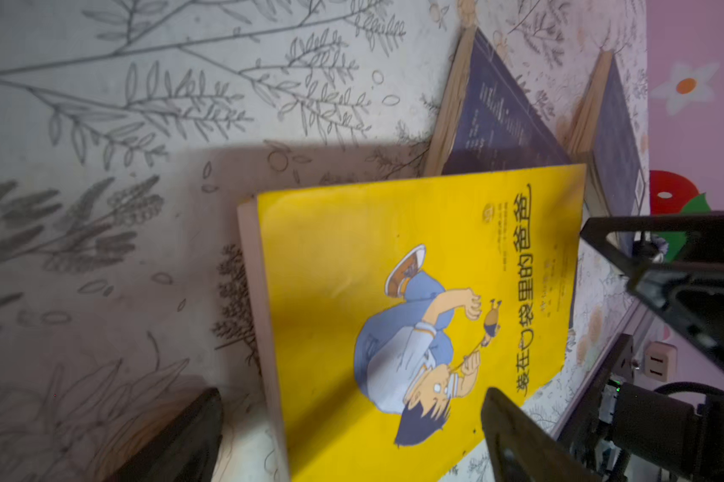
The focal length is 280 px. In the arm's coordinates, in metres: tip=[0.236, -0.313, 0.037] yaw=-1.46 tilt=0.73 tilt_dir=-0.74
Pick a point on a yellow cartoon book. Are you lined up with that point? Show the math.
Yellow cartoon book: at (412, 281)
Going straight down, the gripper lands at: (339, 393)
Gap right in the image ~ 0.031 m
Gap up in the image ~ 0.035 m
Image right, in the arm's axes = (cos(yaw), sin(yaw)) = (cos(-1.46), sin(-1.46)) = (0.111, -0.994)
Image up, in the arm's axes = (-sin(yaw), cos(yaw)) = (0.994, 0.111)
Move = gap right * image right + gap up * image up = 0.031 * (0.111, -0.994) + 0.035 * (0.994, 0.111) = (0.038, -0.027) m
Target = tip + move = (0.236, -0.313) + (0.038, -0.027) = (0.274, -0.340) m
Length of the move = sqrt(0.038**2 + (-0.027)**2) = 0.047 m
Lined up (within 0.02 m)? 0.047 >= 0.02, so no
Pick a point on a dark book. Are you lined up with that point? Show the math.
Dark book: at (491, 134)
Going straight down, the gripper lands at: (339, 393)
Gap right in the image ~ 0.106 m
Gap up in the image ~ 0.107 m
Image right, in the arm's axes = (cos(yaw), sin(yaw)) = (cos(-1.46), sin(-1.46)) = (0.111, -0.994)
Image up, in the arm's axes = (-sin(yaw), cos(yaw)) = (0.994, 0.111)
Move = gap right * image right + gap up * image up = 0.106 * (0.111, -0.994) + 0.107 * (0.994, 0.111) = (0.118, -0.093) m
Target = tip + move = (0.236, -0.313) + (0.118, -0.093) = (0.354, -0.406) m
Length of the move = sqrt(0.118**2 + (-0.093)**2) = 0.150 m
Lined up (within 0.02 m)? 0.150 >= 0.02, so no
